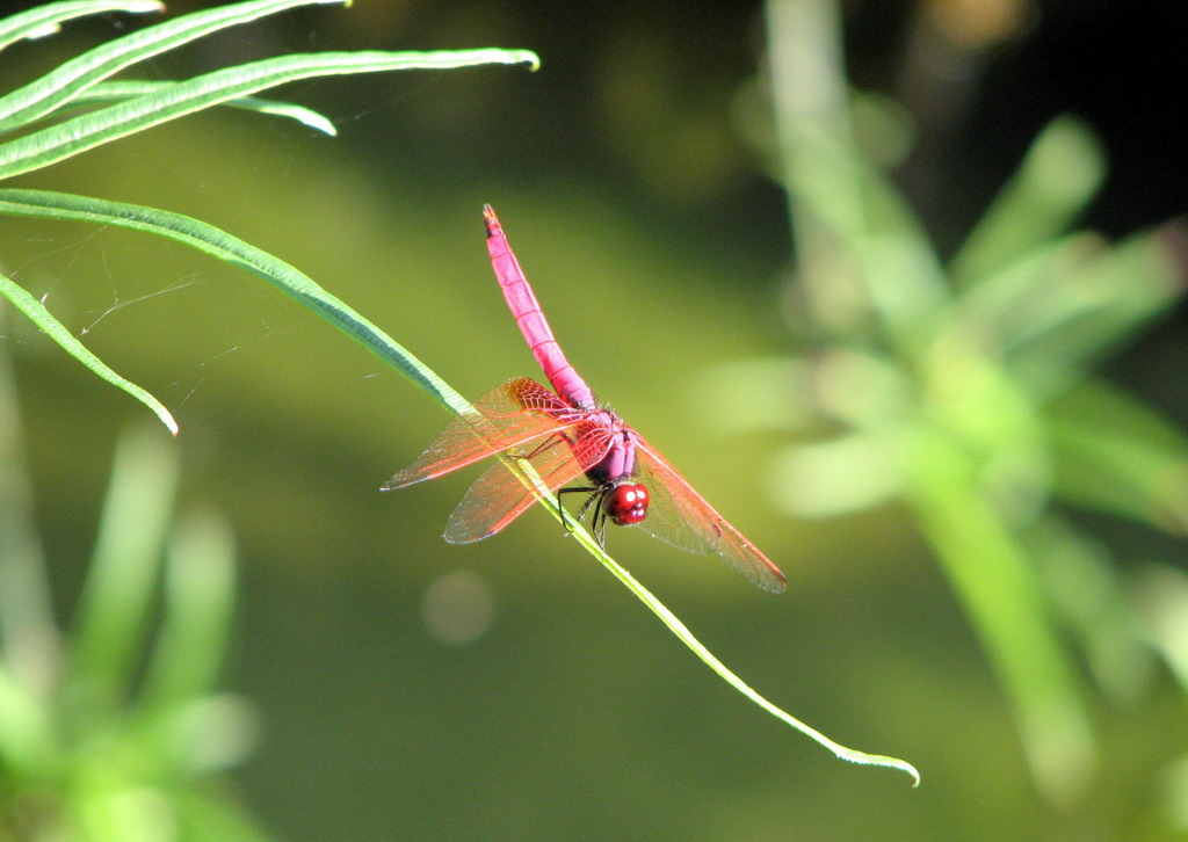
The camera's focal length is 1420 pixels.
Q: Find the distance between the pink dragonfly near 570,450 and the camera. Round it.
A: 6 inches
